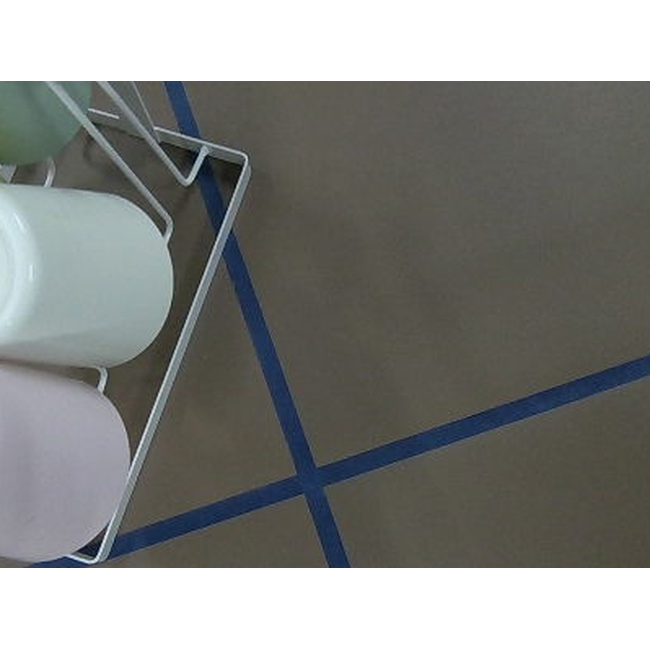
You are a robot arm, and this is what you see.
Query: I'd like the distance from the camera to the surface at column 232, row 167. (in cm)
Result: 41.8 cm
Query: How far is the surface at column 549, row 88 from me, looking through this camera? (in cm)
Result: 42.5 cm
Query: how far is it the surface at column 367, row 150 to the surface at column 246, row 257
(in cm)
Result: 8.8 cm
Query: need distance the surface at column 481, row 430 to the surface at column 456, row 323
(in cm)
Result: 5.6 cm
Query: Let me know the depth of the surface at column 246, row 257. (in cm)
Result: 40.6 cm
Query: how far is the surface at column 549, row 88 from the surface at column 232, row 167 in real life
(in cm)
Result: 17.8 cm
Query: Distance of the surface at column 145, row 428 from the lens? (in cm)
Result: 37.9 cm
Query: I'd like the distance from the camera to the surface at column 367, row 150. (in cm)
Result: 41.9 cm
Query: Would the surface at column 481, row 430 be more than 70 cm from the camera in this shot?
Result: No
